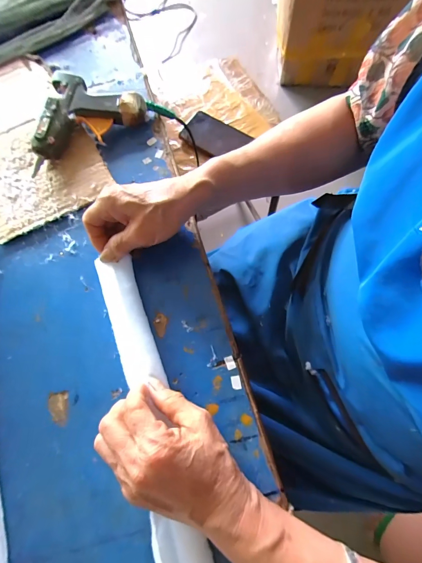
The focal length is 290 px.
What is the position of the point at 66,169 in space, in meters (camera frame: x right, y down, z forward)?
(-0.172, -0.134, 0.342)

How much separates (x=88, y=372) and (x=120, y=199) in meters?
0.169

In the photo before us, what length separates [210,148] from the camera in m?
0.610

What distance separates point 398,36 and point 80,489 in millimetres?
469

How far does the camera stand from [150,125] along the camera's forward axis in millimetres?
366

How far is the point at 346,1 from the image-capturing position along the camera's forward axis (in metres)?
0.894

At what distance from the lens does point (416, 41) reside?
203 millimetres

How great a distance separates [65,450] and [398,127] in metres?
0.378

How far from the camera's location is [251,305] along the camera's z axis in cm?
34.4

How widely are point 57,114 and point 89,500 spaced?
0.400 metres

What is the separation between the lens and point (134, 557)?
236mm

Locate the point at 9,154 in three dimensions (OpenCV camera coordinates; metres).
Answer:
(-0.248, -0.157, 0.353)

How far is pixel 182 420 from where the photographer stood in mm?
226

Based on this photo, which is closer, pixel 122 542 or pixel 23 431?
pixel 122 542

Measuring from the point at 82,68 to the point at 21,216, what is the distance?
0.787 ft

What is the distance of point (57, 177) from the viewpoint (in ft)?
1.113

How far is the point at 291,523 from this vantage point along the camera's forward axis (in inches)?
8.16

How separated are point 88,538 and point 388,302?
11.89 inches

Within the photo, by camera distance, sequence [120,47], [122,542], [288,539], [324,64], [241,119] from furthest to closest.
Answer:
[324,64] → [241,119] → [120,47] → [122,542] → [288,539]

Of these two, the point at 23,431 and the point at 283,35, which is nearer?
the point at 23,431

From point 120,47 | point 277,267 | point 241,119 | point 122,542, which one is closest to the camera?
point 122,542

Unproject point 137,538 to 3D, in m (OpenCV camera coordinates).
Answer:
(-0.062, 0.216, 0.241)

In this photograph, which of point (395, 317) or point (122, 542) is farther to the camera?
point (122, 542)
